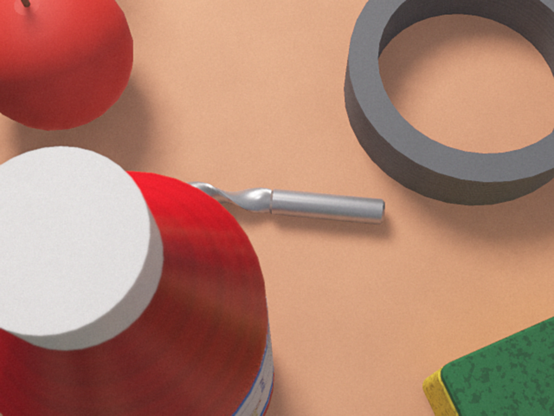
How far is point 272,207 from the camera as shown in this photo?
0.273 m

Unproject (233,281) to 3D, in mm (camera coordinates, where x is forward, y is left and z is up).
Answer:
(147, 9, -15)

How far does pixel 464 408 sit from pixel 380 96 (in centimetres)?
11.5

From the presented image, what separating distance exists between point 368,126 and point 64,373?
17.1 centimetres

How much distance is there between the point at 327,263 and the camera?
0.274 meters

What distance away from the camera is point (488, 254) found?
0.902 feet

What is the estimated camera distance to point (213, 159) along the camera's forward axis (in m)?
0.290

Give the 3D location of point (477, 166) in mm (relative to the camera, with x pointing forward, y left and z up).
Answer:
(261, -72, 15)

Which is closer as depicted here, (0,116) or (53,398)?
(53,398)

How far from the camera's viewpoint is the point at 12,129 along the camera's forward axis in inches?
11.62

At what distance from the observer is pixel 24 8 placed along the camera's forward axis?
249mm

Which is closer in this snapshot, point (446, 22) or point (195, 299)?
point (195, 299)

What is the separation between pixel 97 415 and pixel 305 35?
211 mm

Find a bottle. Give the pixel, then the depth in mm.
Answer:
[106,279], 108 mm

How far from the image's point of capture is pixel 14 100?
256mm

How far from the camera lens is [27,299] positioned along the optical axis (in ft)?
0.353

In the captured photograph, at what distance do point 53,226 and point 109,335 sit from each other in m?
0.020

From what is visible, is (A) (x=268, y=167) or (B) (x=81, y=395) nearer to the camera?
(B) (x=81, y=395)
